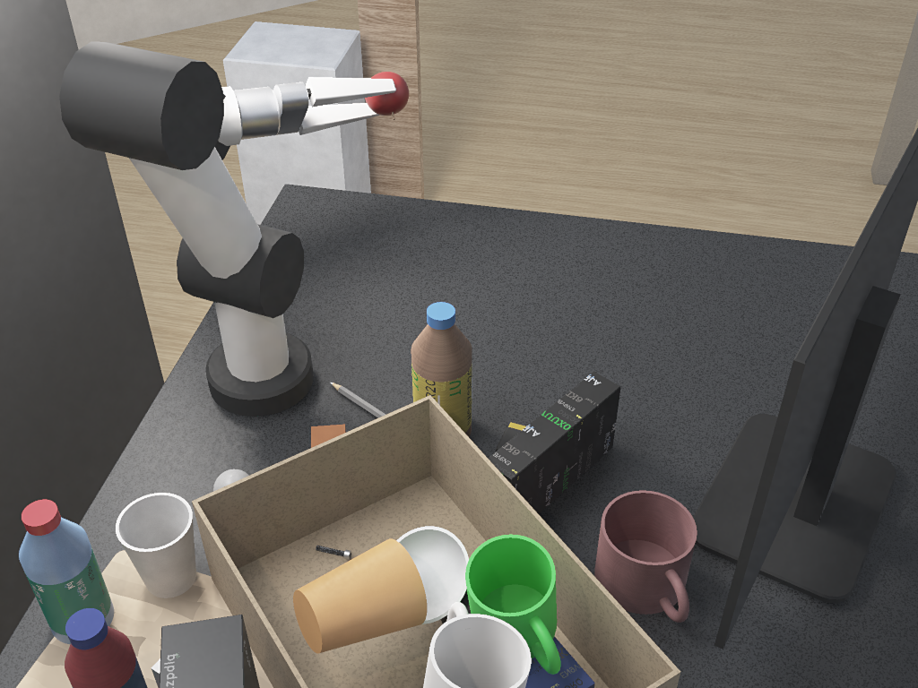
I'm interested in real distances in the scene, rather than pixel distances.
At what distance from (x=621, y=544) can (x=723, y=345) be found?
357 millimetres

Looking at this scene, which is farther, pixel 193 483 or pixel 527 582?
pixel 193 483

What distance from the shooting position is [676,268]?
1442 millimetres

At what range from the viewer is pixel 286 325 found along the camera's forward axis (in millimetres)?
1352

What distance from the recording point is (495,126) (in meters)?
3.257

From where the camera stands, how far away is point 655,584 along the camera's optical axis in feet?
3.243

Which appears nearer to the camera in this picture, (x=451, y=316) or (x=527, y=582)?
(x=527, y=582)

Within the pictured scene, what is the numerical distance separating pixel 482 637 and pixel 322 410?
0.461 metres

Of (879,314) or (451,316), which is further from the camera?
(451,316)

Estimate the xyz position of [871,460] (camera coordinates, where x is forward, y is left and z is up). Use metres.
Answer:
(1.158, -0.457, -0.128)

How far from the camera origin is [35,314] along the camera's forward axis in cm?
151.7

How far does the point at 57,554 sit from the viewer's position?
920mm

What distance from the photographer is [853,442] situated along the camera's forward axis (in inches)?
46.95

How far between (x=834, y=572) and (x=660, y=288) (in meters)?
0.484

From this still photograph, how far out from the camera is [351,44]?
2.398m

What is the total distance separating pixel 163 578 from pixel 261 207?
169.2 cm

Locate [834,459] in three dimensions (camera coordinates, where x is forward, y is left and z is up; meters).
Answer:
(1.025, -0.367, -0.113)
